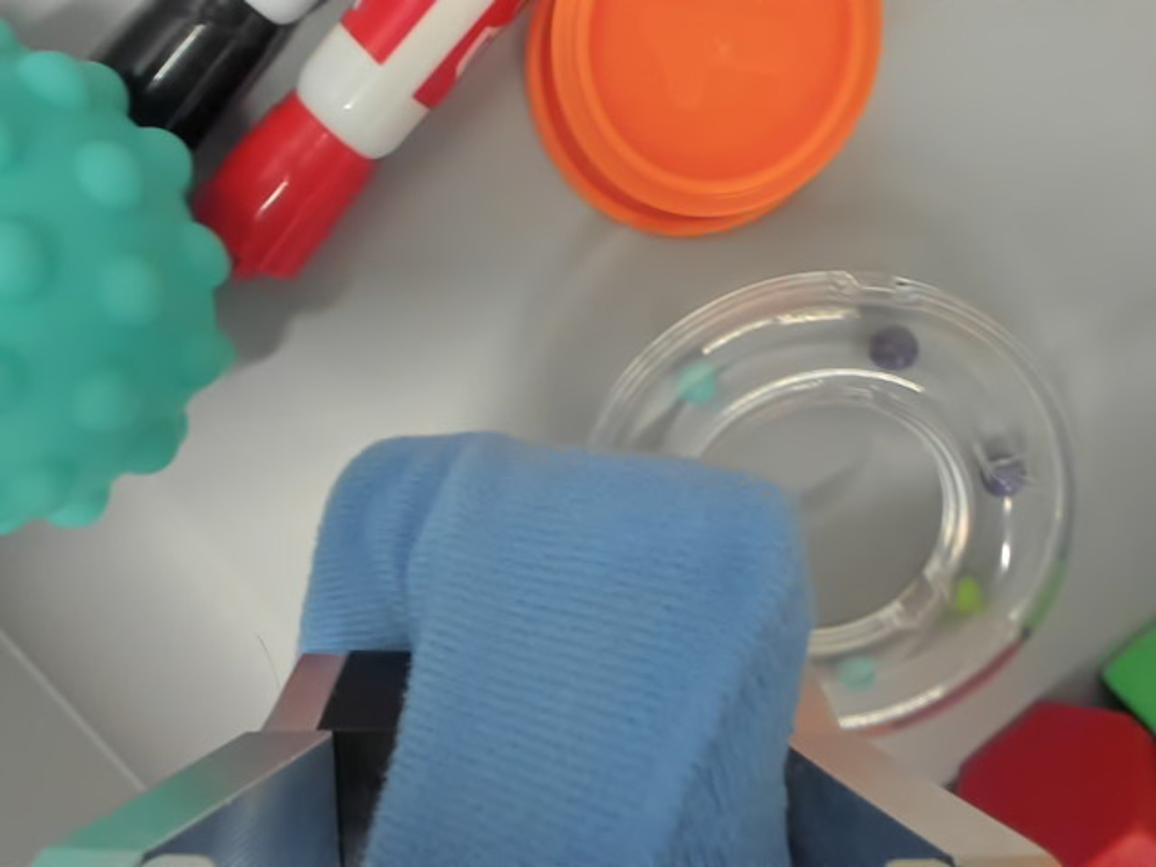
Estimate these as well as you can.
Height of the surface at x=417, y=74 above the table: 1.5 cm.
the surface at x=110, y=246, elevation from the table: 4.4 cm.
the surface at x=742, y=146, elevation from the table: 3.0 cm.
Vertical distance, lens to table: 15.5 cm.
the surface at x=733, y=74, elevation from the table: 3.1 cm.
